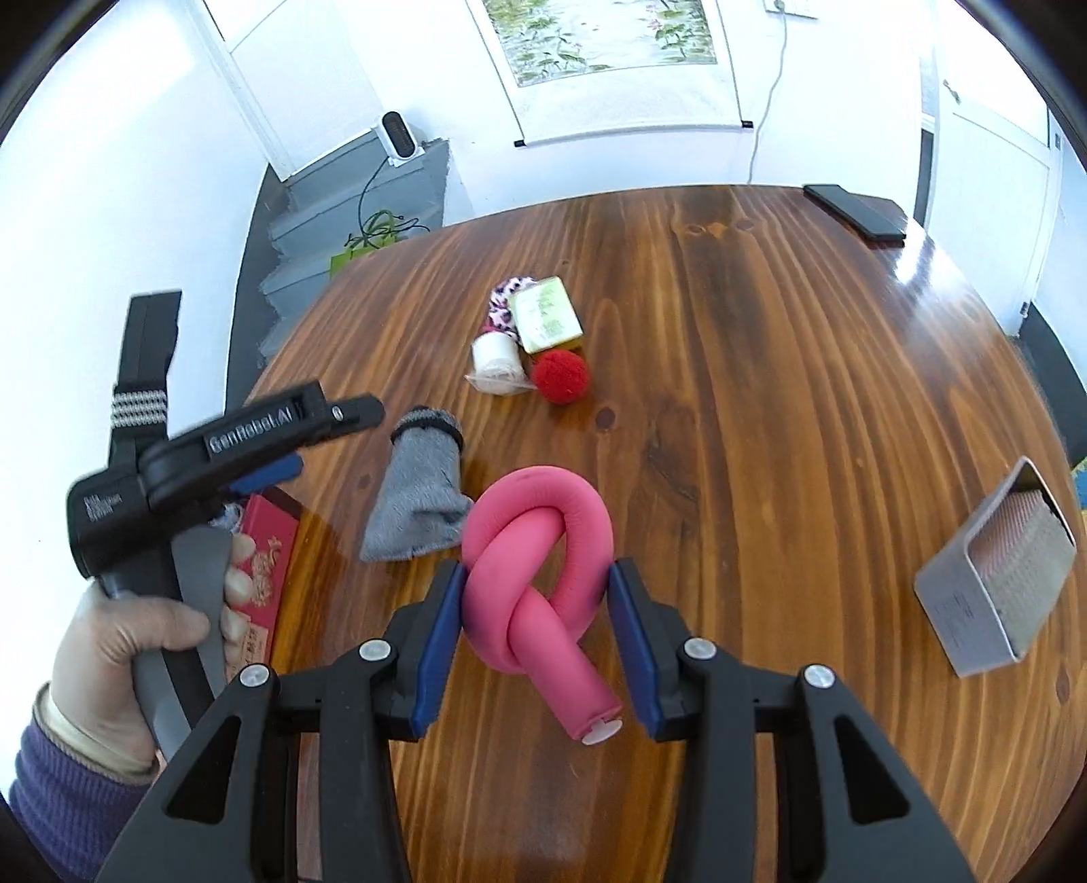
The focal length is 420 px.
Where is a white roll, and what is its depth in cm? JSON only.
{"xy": [496, 357], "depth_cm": 31.8}
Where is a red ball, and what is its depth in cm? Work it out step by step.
Location: (561, 377)
Opposite edges: (530, 376), (589, 376)
Size in the image = 589 − 530 = 59 px
Real size ≈ 4.3 cm
Distance from the camera = focal length × real size ÷ size in the image = 420 × 4.3 ÷ 59 = 30.6 cm
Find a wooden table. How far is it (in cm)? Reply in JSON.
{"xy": [782, 354], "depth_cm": 28.1}
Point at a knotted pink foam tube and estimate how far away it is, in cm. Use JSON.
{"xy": [537, 557], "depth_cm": 11.7}
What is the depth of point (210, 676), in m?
0.119
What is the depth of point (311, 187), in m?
1.448
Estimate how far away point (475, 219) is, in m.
0.595
